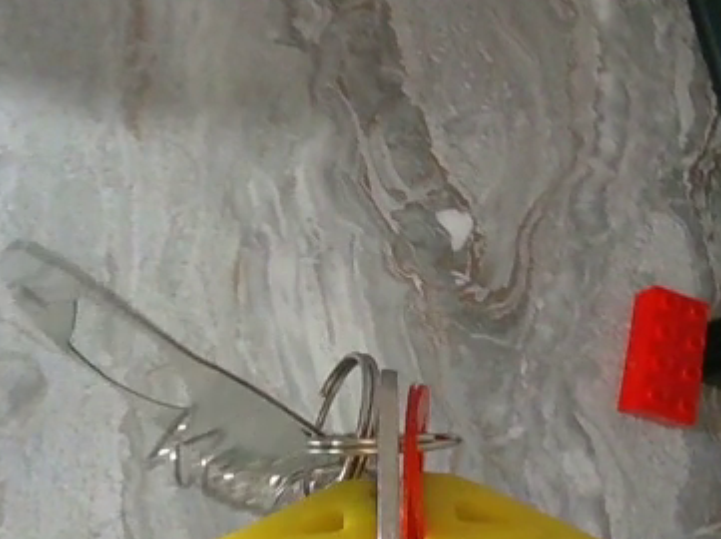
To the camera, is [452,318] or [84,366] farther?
[452,318]

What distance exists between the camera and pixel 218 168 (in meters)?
0.380

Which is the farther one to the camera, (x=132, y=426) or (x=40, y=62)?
(x=40, y=62)

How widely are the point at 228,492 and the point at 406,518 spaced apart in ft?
0.915

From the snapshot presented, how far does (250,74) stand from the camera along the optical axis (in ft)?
1.299

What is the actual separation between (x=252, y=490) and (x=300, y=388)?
0.048m

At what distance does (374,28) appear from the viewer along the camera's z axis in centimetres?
41.7

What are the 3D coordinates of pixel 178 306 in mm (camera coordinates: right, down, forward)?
(-82, 16, 359)

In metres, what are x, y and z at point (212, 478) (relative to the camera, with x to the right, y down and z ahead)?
(-0.063, 0.089, 0.342)

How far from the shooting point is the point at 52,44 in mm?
380

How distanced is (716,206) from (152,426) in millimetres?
318

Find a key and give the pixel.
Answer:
[414, 446]

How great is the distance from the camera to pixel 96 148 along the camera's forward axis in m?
0.370

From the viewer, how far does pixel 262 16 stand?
40.6cm

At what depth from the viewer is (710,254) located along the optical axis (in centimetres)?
42.0

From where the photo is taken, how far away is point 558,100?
0.428 meters

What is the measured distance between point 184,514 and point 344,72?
0.228 m

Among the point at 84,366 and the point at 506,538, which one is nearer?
the point at 506,538
